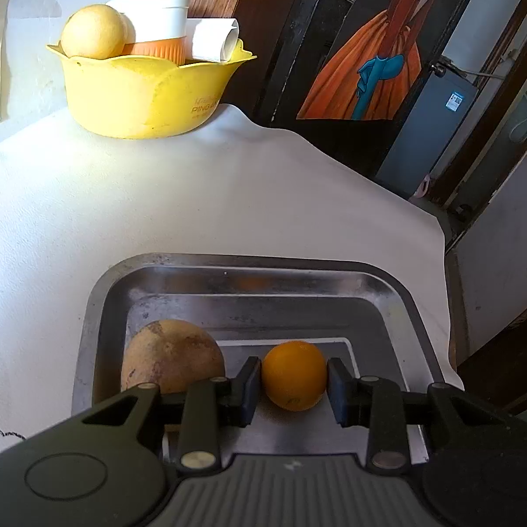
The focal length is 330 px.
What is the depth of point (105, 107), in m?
0.218
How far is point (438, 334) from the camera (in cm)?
24.7
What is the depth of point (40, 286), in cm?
15.2
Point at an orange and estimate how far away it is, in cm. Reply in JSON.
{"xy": [294, 369], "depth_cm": 13.4}
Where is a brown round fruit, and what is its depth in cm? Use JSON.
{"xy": [172, 354], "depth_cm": 12.0}
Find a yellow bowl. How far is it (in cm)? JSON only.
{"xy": [133, 97], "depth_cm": 21.1}
